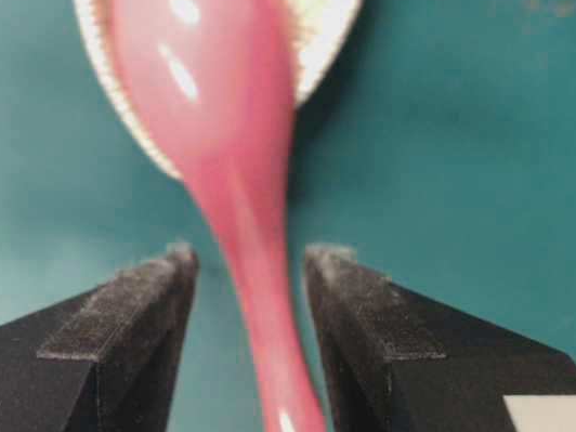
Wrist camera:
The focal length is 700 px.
Question: Depth to the handle at <261, 312>, please. Answer in a sentence.
Answer: It's roughly 165 mm from the lens.

Question: How far is the handle at <261, 312> located from the point at <128, 304>? Tell me briefly.
Answer: Straight line: 52 mm.

Question: closer one? the point at <341, 62> / the point at <266, 136>
Tell me briefly.
Answer: The point at <266, 136>, by the look of it.

Question: What distance is the point at <378, 16> from the camera at? Answer in a sentence.
Answer: I'd say 189 mm.

